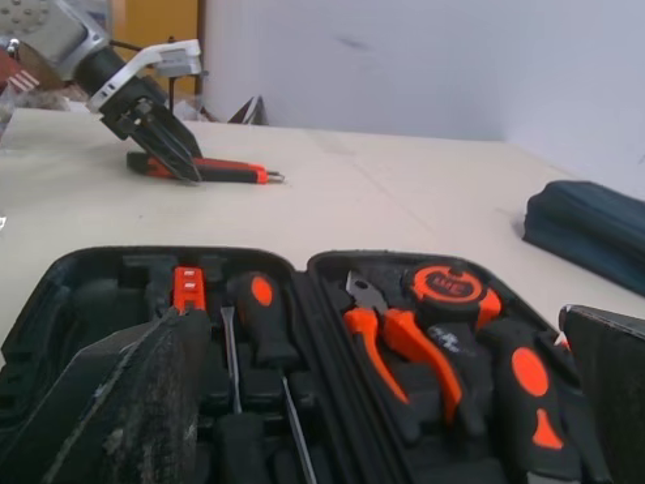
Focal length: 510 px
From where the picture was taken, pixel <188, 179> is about 20.1 inches away.
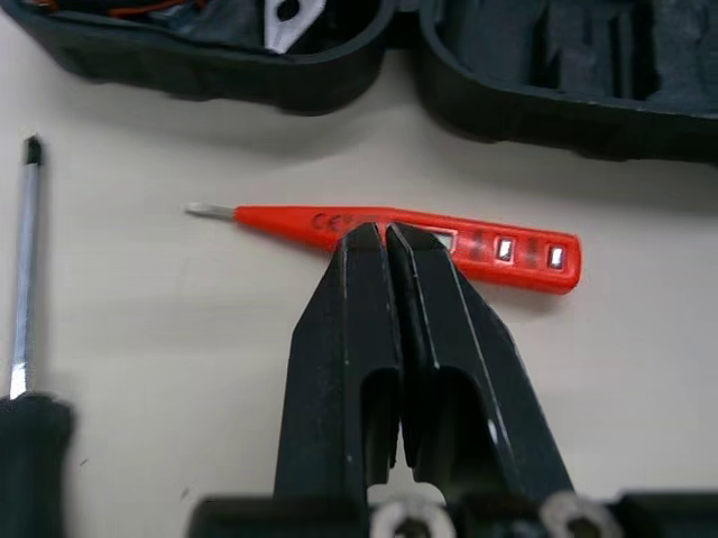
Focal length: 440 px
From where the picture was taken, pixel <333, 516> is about 1.9 inches away.
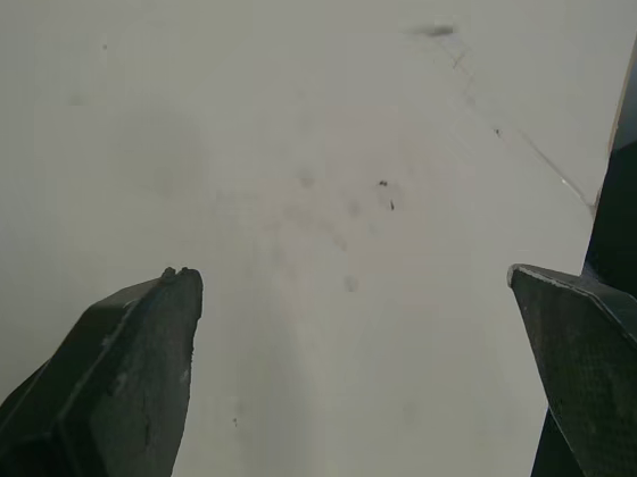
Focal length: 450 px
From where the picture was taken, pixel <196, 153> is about 6.8 inches away.
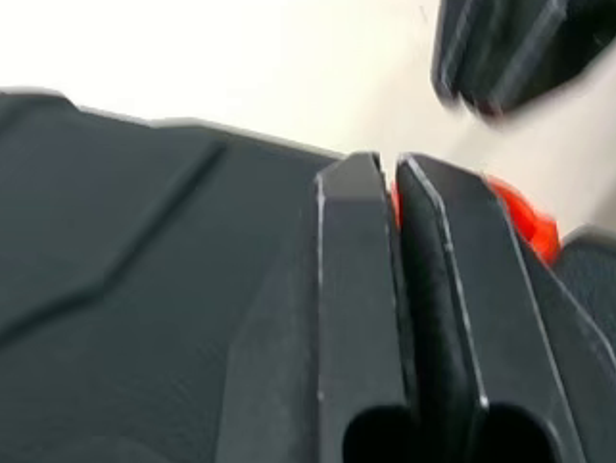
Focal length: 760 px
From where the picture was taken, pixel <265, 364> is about 2.4 inches away.
